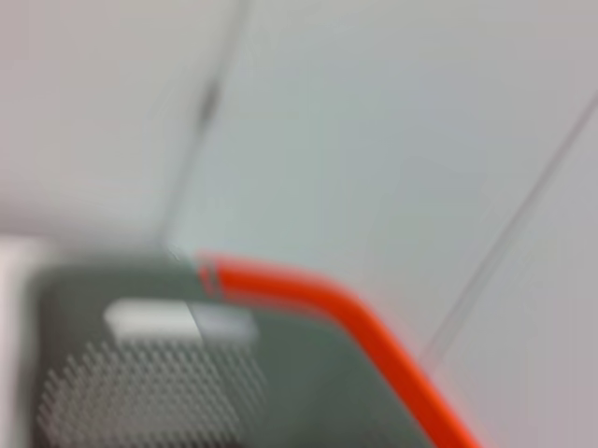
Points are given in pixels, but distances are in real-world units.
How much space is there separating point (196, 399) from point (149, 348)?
0.066 m

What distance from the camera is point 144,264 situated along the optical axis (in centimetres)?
37.7

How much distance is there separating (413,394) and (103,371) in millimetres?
215

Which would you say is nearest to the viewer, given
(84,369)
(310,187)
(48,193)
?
(84,369)

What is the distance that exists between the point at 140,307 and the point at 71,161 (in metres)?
0.351

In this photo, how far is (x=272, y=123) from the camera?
63.5 centimetres

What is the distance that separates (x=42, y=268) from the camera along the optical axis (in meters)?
0.339

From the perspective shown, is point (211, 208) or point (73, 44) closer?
point (73, 44)

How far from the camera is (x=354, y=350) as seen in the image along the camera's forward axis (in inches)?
17.54

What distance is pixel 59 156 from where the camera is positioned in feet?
2.125

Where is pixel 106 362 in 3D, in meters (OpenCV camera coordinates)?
(-0.133, 0.091, 0.382)

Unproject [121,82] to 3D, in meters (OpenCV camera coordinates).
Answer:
(-0.199, -0.158, 0.623)

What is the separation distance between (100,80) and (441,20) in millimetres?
367

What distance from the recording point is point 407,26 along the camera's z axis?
481 millimetres

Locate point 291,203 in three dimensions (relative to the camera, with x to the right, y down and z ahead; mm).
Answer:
(-14, -25, 587)

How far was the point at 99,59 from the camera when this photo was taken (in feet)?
1.978

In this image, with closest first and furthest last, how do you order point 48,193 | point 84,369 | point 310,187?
point 84,369
point 310,187
point 48,193

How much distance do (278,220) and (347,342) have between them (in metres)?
0.191

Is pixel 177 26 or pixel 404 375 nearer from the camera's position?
pixel 404 375

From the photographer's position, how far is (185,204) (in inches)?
28.60

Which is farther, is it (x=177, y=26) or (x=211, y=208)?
(x=211, y=208)

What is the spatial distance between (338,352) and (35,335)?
22.4 cm

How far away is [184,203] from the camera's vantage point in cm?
72.6
